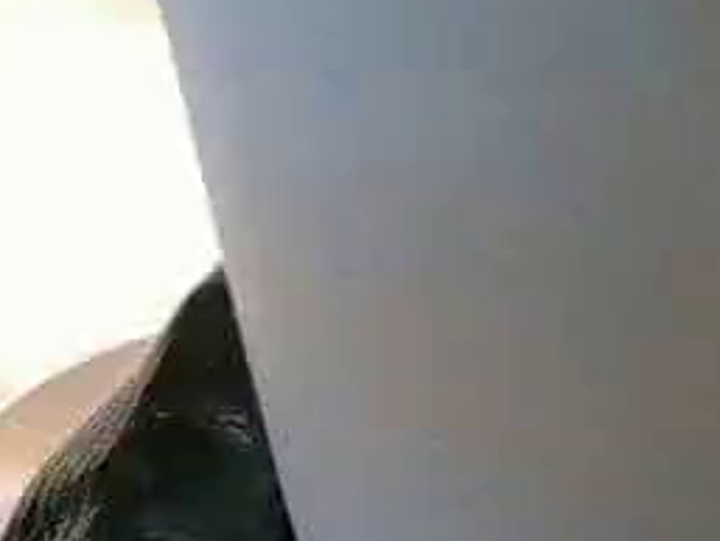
Prompt: Camera distance of the leg @ [575, 46] in millimetres?
Response: about 44 mm

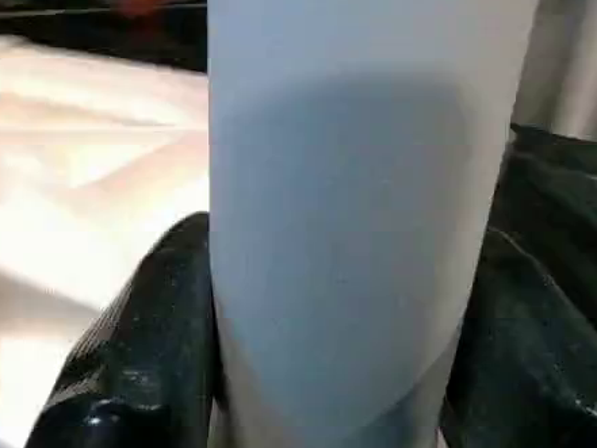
Prompt: Camera distance of the tube @ [371, 134] in millimetres?
Response: about 52 mm

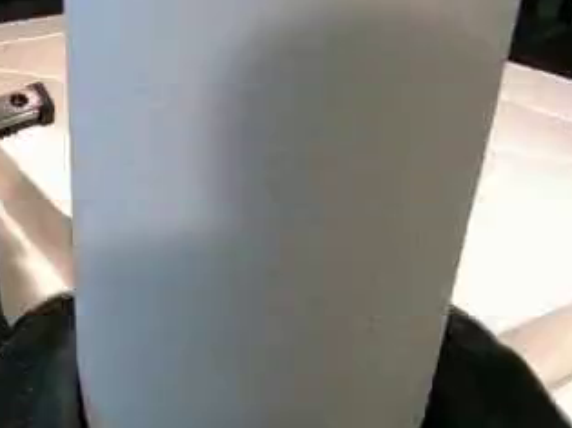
Prompt: Camera distance of the tube @ [289, 149] in millimetres?
Response: about 52 mm

